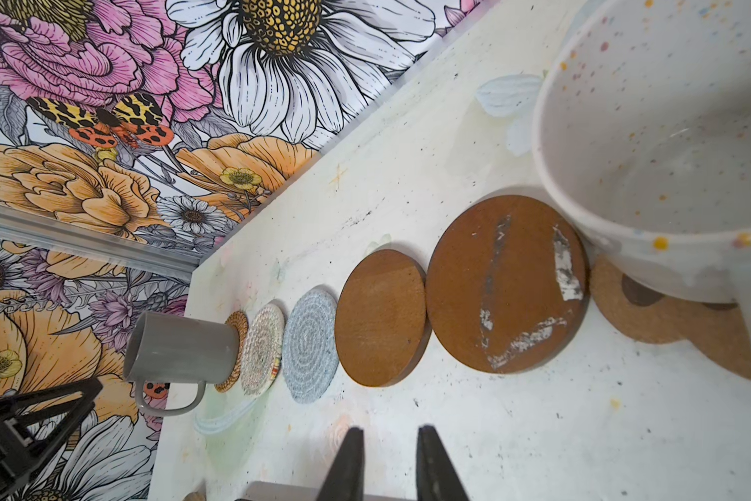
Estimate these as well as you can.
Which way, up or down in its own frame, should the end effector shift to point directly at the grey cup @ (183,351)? down
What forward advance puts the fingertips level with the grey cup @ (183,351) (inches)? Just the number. 10.4
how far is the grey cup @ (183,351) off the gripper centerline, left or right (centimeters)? left by 25.2
